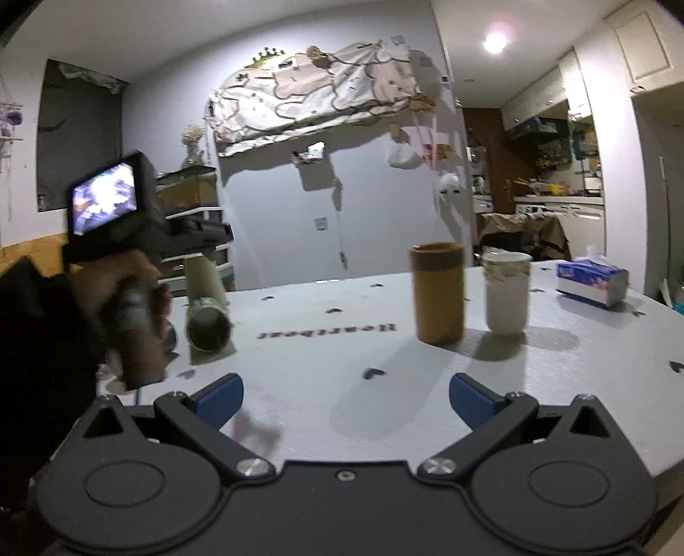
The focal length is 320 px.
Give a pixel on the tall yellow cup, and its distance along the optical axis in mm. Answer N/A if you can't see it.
(437, 293), 371 mm
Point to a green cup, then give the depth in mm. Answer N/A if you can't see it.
(207, 327), 454 mm
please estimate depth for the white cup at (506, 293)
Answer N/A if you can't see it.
351 mm.
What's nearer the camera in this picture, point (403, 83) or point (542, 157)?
Point (403, 83).
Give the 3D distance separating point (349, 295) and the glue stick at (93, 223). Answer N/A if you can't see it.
N/A
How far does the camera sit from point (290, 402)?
306 mm.
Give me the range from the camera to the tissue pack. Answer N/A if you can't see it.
398 mm.
